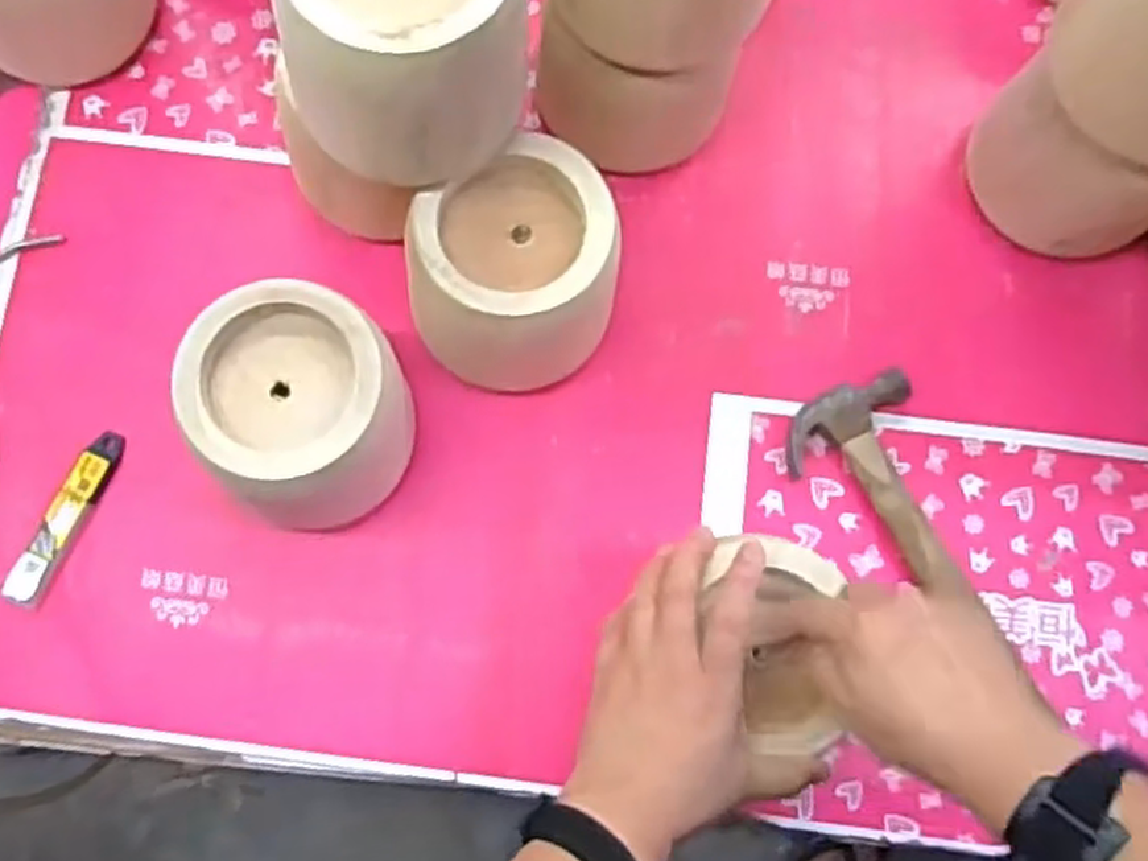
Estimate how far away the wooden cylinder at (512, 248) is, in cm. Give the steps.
Edges: (520, 132), (518, 393)
True span across the view ≈ 17.1 cm
Apparent span = √((520 - 518)² + (393 - 132)²) = 261 px
Focal length ≈ 1030 px
Depth = focal length · true span / apparent span = 1030 · 17.1 / 261 = 67.5 cm
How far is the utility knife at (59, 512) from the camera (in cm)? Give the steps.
Edges: (115, 432), (13, 605)
True span across the view ≈ 13.6 cm
Apparent span = √((115 - 13)² + (605 - 432)²) = 201 px
Depth = focal length · true span / apparent span = 1030 · 13.6 / 201 = 69.7 cm
